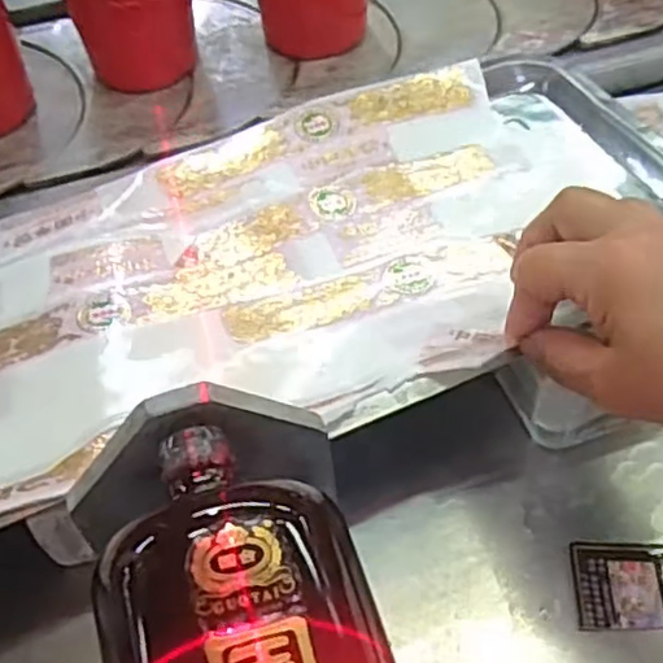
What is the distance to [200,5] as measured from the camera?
24.10 inches

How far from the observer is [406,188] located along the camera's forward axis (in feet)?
1.45

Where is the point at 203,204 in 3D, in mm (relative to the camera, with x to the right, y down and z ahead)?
(-70, -69, 434)

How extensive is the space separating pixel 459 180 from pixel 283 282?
0.398ft

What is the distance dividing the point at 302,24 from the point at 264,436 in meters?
0.36

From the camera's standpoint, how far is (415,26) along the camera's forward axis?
1.917 feet

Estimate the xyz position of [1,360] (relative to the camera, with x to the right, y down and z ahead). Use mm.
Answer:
(-155, 14, 370)

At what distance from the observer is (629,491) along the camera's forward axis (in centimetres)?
37.2

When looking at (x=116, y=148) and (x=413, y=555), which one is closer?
(x=413, y=555)

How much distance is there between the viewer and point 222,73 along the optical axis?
0.57 meters

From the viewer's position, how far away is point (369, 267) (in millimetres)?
407

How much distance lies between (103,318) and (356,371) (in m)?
0.12

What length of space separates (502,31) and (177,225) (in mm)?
293

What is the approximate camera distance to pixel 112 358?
360mm

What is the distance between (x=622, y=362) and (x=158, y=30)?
1.263ft

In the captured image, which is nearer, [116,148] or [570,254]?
[570,254]

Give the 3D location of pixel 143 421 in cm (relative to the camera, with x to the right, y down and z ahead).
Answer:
(-6.3, 3.0, 26.3)

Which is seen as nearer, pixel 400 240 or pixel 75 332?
pixel 75 332

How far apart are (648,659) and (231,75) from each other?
1.453ft

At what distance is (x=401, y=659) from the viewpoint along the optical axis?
325mm

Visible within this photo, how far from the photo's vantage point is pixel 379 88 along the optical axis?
1.566 feet

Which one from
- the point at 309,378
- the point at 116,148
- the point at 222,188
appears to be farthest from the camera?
the point at 116,148

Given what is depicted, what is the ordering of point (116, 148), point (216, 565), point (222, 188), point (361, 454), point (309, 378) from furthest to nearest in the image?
point (116, 148), point (222, 188), point (361, 454), point (309, 378), point (216, 565)
